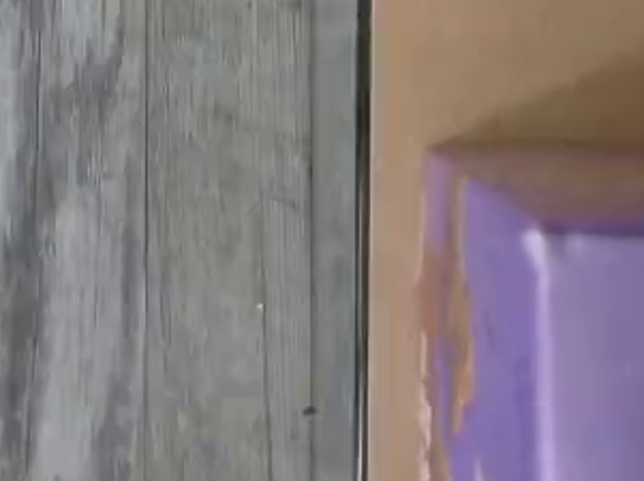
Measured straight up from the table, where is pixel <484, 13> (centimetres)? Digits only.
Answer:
0.0
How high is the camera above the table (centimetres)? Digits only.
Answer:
30.2
